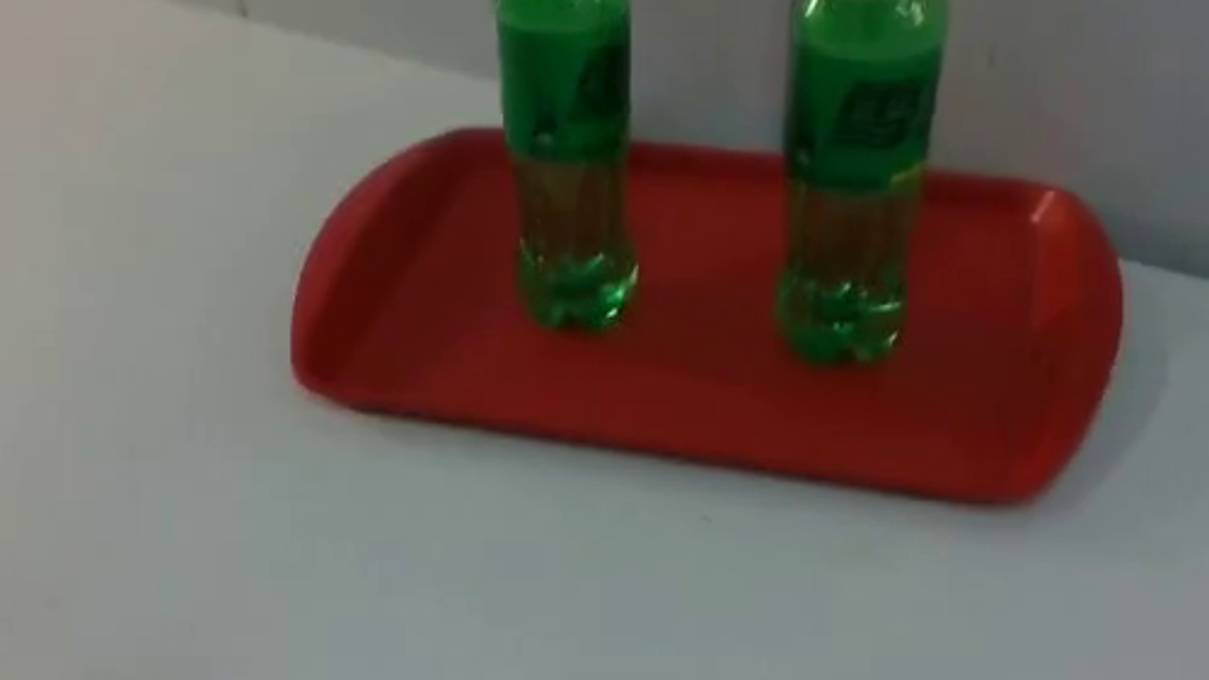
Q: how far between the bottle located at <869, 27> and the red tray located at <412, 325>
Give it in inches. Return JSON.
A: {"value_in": 10.3}
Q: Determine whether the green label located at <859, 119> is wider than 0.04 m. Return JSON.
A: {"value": true}
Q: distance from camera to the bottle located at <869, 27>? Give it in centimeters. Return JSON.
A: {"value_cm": 58.2}
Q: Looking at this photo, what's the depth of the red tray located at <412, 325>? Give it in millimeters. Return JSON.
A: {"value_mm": 730}
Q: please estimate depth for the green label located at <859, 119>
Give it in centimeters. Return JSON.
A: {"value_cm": 60.1}
